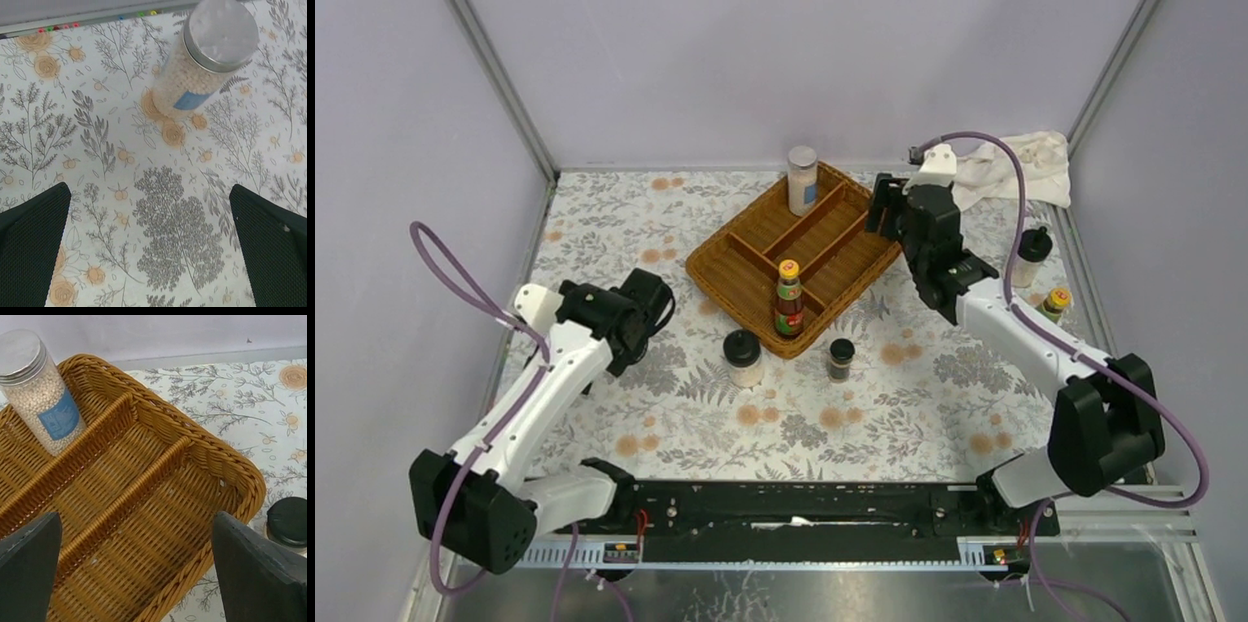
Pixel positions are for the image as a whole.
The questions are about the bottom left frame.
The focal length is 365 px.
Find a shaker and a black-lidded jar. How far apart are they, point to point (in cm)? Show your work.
Shaker: pixel (32, 387), depth ~ 33.8 cm
Black-lidded jar: pixel (294, 520), depth ~ 27.5 cm
Offset in the image plane ~ 24.6 cm
Depth offset = 33.8 - 27.5 = 6.3 cm
Distance = sqrt(offset in the image plane**2 + depth offset**2) = sqrt(24.6**2 + 6.3**2) = 25.4 cm
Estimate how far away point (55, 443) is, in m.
0.42
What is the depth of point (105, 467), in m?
0.44
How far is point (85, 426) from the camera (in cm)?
44.3
